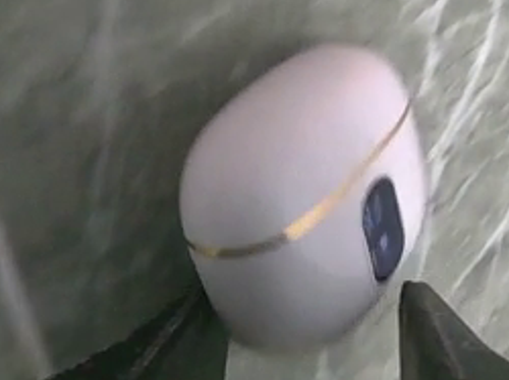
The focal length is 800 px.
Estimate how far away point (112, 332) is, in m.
0.143
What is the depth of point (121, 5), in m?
0.127
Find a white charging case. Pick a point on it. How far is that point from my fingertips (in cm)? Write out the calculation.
Where the fingertips would meet: at (311, 294), depth ≈ 14.9 cm
White charging case: at (302, 190), depth ≈ 12.0 cm
Forward = object depth − fingertip depth = 12.0 − 14.9 = -2.9 cm
Right of the fingertips ≈ 0.0 cm
Down from the fingertips ≈ -1.9 cm
Total distance = √(forward² + right² + down²) = √((-2.9)² + 0.0² + (-1.9)²) = 3.5 cm
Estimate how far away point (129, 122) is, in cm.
13.4
